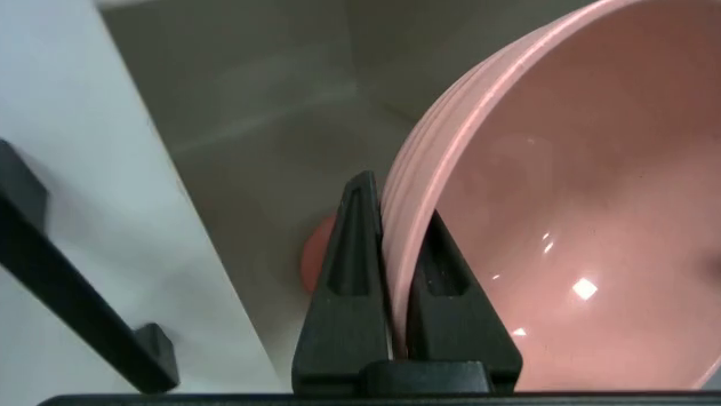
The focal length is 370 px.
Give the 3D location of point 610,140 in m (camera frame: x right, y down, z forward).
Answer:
(0.098, -0.025, 0.147)

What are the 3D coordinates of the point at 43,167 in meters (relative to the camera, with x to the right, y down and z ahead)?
(-0.093, -0.010, 0.109)

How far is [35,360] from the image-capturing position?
0.444ft

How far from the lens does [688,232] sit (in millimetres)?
150

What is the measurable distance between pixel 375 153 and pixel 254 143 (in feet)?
0.668

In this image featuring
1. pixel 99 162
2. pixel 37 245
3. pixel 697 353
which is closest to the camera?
pixel 37 245

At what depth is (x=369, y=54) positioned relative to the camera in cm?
60.5

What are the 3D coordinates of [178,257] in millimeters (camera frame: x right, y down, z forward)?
(-73, 22, 150)

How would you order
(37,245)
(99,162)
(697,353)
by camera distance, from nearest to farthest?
(37,245)
(99,162)
(697,353)

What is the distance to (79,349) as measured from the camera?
0.142 metres

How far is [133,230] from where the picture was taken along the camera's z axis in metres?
0.134

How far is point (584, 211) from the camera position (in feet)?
0.528

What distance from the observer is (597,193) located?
158 millimetres

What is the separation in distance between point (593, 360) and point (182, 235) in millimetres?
175

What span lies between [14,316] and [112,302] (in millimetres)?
28

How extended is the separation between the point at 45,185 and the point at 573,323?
7.88 inches

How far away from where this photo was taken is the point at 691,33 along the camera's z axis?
0.366 ft

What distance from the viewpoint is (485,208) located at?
0.498 ft

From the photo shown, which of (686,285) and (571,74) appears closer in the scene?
(571,74)

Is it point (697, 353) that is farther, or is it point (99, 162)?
point (697, 353)

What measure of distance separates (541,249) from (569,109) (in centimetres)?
6.1

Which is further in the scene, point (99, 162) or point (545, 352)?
point (545, 352)

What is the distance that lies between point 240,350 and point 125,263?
0.280 feet
